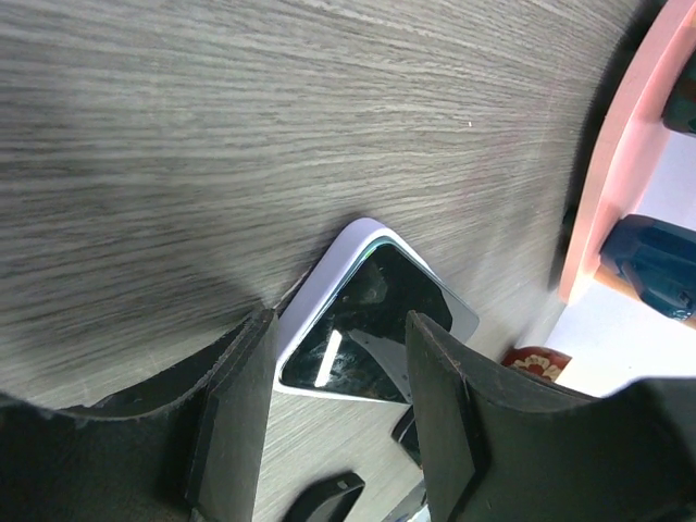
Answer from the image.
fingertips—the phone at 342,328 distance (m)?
0.021 meters.
